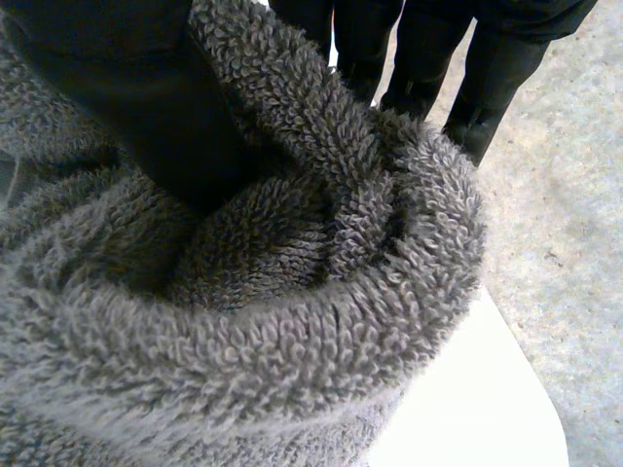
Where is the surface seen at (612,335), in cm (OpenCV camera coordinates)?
(43.1, 14.9, 53.8)

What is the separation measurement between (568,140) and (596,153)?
0.037m

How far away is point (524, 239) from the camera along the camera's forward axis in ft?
1.884

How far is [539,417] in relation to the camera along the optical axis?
1.630 feet

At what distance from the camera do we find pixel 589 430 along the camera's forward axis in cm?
57.1

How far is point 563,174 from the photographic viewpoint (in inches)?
21.10

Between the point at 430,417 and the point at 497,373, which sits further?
the point at 497,373

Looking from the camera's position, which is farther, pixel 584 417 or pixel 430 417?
pixel 584 417

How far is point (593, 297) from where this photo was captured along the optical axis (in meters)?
0.542

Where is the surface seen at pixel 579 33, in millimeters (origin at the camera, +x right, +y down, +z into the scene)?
(358, -260, 501)

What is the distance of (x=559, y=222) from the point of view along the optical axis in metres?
0.547

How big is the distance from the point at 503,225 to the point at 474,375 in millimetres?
283

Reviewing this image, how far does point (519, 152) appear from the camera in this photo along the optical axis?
55.8 centimetres

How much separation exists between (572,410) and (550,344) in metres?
0.105

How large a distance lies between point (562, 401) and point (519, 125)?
1.391ft

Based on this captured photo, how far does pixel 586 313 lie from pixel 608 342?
0.048m

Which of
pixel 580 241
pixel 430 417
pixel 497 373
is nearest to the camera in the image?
pixel 430 417

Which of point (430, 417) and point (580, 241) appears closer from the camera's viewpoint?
point (430, 417)

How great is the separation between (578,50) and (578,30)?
0.080ft

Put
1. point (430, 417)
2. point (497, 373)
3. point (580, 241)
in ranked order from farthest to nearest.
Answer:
point (580, 241)
point (497, 373)
point (430, 417)

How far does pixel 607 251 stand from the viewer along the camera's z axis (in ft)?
1.722

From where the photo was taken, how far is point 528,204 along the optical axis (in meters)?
0.564

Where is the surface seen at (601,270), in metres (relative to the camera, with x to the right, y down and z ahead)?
(0.411, 0.057, 0.533)
